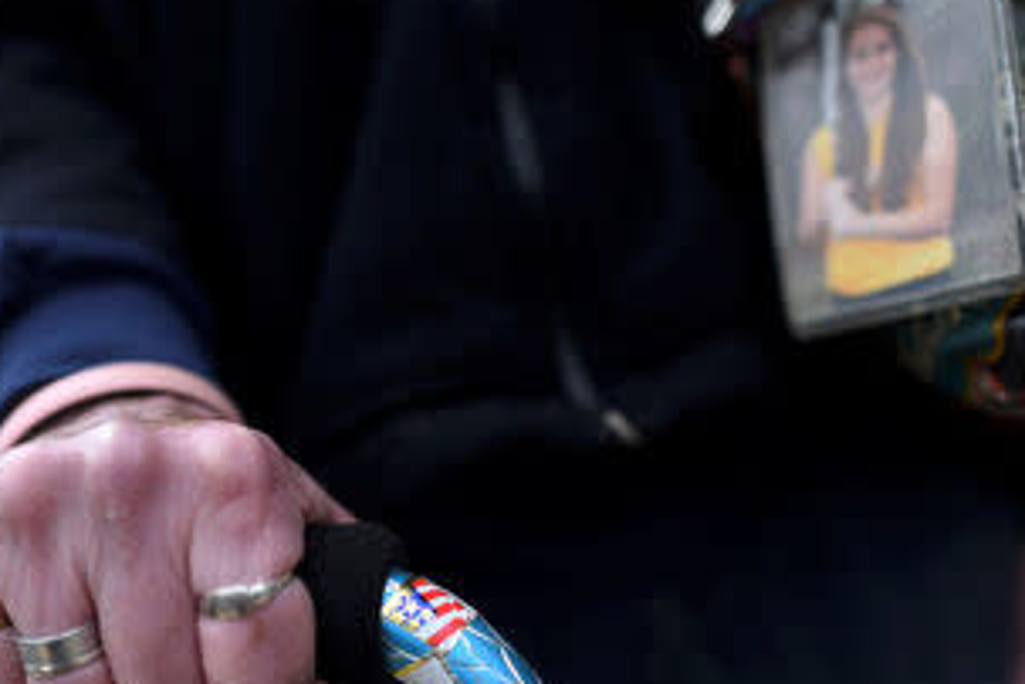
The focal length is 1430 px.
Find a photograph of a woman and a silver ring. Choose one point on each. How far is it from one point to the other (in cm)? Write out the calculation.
Photograph of a woman: pixel (881, 167), depth ≈ 39.0 cm
Silver ring: pixel (241, 597), depth ≈ 32.1 cm
Offset across the image ≈ 19.7 cm
Depth offset = 39.0 - 32.1 = 6.9 cm
Distance = √(offset across the image² + depth offset²) = √(19.7² + 6.9²) = 20.9 cm
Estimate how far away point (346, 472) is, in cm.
45.4
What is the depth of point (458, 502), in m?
0.478
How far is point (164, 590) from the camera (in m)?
0.323
